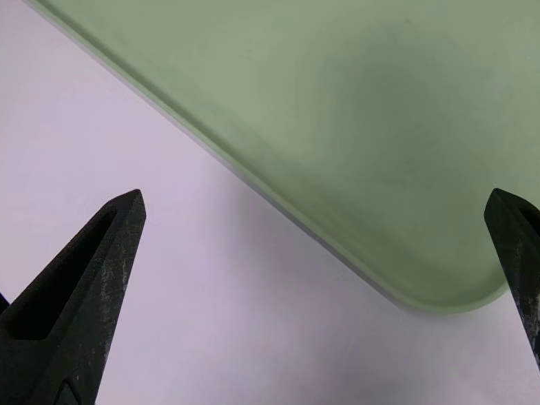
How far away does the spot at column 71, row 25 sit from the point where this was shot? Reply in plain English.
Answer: Somewhere near 280 millimeters.
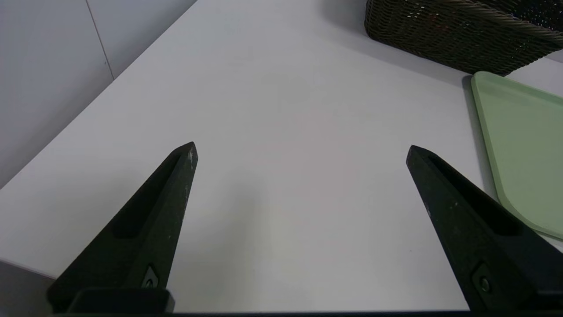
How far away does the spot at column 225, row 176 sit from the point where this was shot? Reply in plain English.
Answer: Somewhere near 252 millimeters.
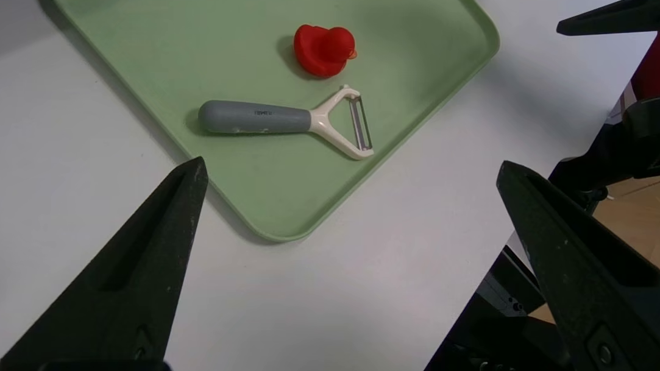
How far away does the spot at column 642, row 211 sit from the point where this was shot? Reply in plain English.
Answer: Somewhere near 1882 millimeters.
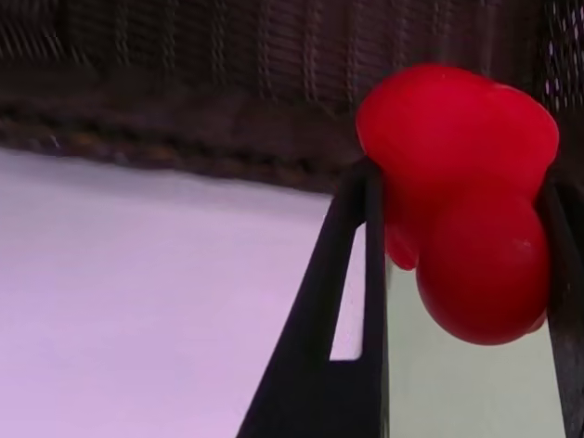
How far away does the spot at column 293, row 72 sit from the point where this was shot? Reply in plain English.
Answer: Somewhere near 296 millimeters.
